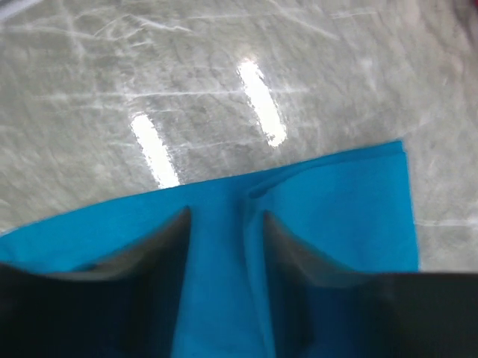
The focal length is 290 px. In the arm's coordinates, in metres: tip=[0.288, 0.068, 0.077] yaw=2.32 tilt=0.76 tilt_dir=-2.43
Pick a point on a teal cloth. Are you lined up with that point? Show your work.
Teal cloth: pixel (346, 201)
Where the gripper would land, going straight down: (227, 194)
Error right in the picture ≈ 0.087 m
Error up in the picture ≈ -0.005 m
Picture right, in the arm's axes = (cos(yaw), sin(yaw)) = (cos(2.32), sin(2.32)) = (-0.681, 0.732)
Picture up, in the arm's axes = (-sin(yaw), cos(yaw)) = (-0.732, -0.681)
Move = error right × picture right + error up × picture up = 0.087 × (-0.681, 0.732) + (-0.005) × (-0.732, -0.681) = (-0.056, 0.067) m
Goal = tip + move = (0.288, 0.068) + (-0.056, 0.067) = (0.232, 0.135) m
Length of the move = √((-0.056)² + 0.067²) = 0.087 m
Lined up (within 0.02 m)? 0.087 ≥ 0.02, so no
